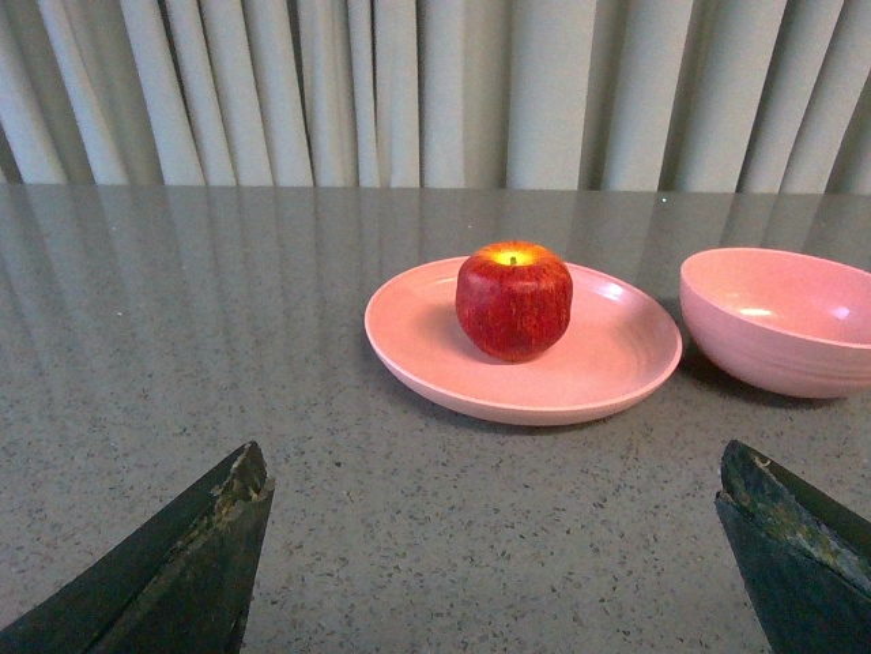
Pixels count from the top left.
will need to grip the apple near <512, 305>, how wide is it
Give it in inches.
2.6
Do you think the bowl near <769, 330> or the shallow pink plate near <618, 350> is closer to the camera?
bowl
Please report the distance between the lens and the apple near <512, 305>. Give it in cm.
30.5
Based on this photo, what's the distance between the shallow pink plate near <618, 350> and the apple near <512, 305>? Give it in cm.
9.2
